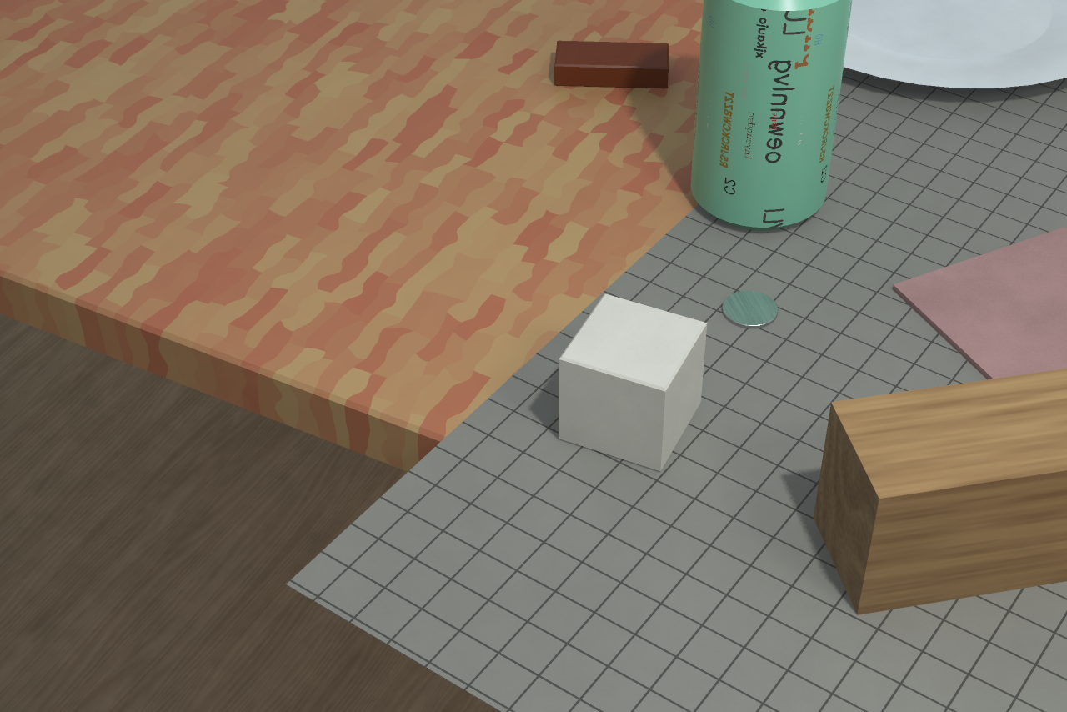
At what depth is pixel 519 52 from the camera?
889 mm

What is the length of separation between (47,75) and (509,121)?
0.843 ft

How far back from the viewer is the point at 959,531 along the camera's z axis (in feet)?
1.85

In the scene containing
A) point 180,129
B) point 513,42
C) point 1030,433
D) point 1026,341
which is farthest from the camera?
point 513,42

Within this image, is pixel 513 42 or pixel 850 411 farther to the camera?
pixel 513 42

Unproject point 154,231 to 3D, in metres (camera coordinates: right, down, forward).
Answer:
(-0.181, -0.059, 0.766)

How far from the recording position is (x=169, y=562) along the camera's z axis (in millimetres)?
1776

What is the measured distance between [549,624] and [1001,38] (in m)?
0.48

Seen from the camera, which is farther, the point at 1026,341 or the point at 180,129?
the point at 180,129

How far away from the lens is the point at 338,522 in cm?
182.0

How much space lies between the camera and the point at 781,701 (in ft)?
1.82

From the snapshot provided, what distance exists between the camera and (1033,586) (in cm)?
59.4

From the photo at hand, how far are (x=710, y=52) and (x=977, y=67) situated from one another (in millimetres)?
209

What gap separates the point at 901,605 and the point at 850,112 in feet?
1.10

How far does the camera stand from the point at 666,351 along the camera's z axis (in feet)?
2.06

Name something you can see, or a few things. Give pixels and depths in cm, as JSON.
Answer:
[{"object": "block", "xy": [611, 64], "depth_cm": 85.2}, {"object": "cube", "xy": [631, 381], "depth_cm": 61.6}]

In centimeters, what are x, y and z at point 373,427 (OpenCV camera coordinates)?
(-6.7, 3.0, 67.5)

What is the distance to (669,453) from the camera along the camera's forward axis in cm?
64.5
